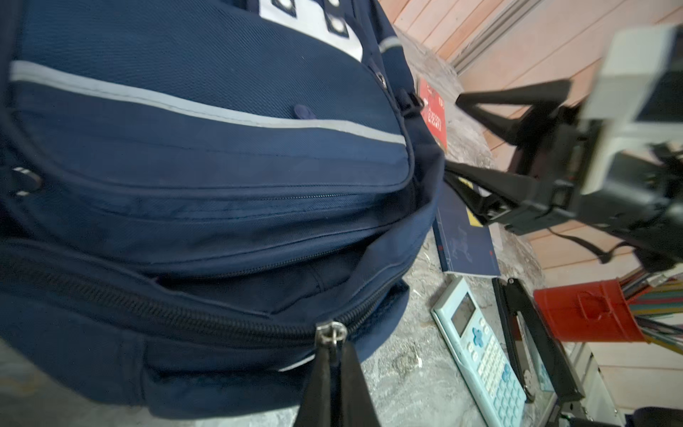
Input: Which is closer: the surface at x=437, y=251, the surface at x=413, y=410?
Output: the surface at x=413, y=410
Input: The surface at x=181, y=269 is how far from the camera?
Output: 107 millimetres
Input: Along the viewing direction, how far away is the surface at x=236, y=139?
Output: 126 millimetres
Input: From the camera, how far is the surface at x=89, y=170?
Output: 92 millimetres
